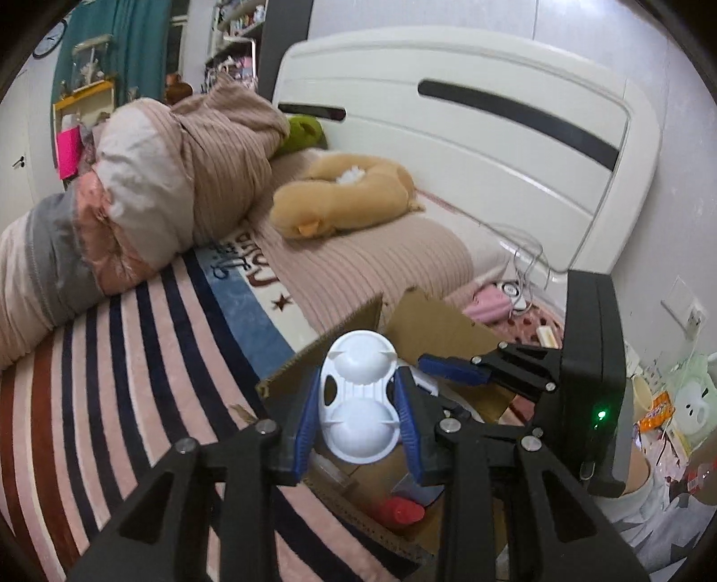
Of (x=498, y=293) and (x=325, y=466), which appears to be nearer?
(x=325, y=466)

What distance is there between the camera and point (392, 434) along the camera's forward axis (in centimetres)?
10.4

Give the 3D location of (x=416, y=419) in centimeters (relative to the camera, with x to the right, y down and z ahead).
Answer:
(2.0, 4.0, 8.7)

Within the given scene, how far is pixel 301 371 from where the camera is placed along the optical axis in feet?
0.62

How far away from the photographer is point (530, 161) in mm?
451

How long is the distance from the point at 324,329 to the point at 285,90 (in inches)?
48.41

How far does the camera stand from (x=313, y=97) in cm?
86.7

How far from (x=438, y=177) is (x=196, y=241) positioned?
611mm

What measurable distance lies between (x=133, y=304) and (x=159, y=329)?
0.12 meters

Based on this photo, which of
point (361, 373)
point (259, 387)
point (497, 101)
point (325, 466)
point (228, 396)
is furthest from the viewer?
point (497, 101)

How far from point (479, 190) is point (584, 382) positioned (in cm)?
61.4

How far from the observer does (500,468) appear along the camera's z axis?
0.06m

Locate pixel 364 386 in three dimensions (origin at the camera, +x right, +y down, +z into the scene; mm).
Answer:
(3, 37, 116)

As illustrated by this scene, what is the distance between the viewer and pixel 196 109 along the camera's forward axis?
17.73 inches

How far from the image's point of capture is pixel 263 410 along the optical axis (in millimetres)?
321

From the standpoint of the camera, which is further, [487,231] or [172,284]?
[487,231]

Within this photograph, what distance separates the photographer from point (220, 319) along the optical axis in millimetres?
425

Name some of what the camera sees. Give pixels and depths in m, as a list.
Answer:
- white headboard (471, 134): 0.527 m
- open cardboard box (291, 372): 0.182 m
- white plastic double-cup holder (359, 394): 0.113 m
- rolled duvet (157, 179): 0.347 m
- tan plush toy (341, 197): 0.471 m
- striped bedspread (135, 358): 0.335 m
